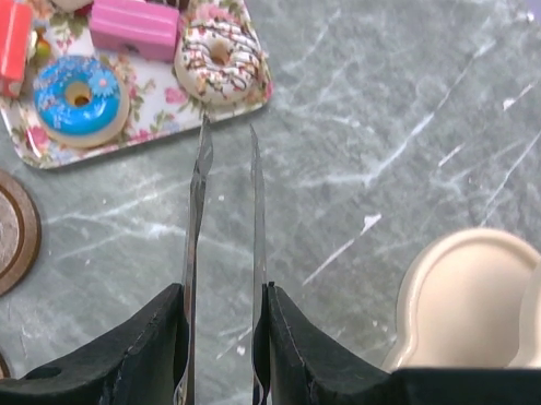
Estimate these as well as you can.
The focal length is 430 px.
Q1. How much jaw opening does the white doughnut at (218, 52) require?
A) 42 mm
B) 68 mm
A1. B) 68 mm

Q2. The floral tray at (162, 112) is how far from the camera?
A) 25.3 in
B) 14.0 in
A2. B) 14.0 in

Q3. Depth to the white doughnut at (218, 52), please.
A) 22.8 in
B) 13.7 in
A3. B) 13.7 in

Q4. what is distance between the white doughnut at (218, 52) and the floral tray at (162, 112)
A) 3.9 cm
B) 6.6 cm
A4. B) 6.6 cm

